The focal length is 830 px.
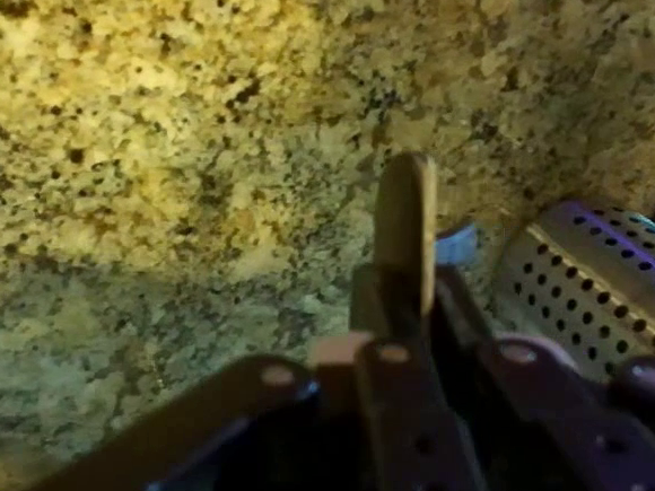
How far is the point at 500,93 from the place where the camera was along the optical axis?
51.8 centimetres

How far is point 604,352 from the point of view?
0.496 m

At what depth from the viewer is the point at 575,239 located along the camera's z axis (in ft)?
1.790

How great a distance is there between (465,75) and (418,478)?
43.4 cm

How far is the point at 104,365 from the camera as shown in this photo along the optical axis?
0.496 metres

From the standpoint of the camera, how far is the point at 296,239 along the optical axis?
0.509 metres

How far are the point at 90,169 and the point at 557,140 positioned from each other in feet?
0.991

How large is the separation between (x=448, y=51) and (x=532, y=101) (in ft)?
0.245

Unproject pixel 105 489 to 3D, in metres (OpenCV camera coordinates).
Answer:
(-0.026, 0.028, 0.094)

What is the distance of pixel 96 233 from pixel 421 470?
38.5 centimetres

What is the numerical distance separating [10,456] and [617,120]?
44.9 cm

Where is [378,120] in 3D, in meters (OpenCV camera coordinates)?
(0.029, -0.074, 0.492)

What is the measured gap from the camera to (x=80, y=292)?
466mm

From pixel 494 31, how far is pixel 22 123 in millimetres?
273

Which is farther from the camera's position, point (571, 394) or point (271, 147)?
point (271, 147)

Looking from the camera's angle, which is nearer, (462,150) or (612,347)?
(612,347)

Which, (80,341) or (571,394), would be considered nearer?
(571,394)

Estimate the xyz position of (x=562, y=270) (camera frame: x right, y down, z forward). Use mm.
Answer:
(148, 16, 536)

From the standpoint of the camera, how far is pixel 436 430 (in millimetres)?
102

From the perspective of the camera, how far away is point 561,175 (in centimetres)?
57.3

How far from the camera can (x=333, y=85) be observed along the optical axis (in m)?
0.469

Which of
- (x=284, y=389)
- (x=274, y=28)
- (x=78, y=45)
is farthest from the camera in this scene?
(x=274, y=28)

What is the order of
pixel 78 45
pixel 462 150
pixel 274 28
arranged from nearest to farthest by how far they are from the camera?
pixel 78 45 → pixel 274 28 → pixel 462 150
